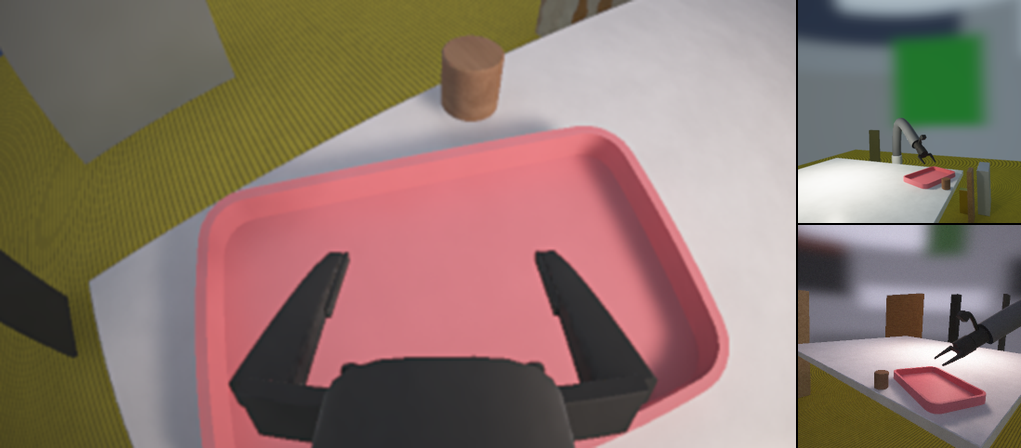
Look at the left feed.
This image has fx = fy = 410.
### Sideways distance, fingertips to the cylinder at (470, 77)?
The arm's lateral step to align the jaws with the cylinder at (470, 77) is 2 cm to the right.

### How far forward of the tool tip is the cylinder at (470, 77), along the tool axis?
Moving straight along its axis, the tool tip reaches the level of the cylinder at (470, 77) after 15 cm.

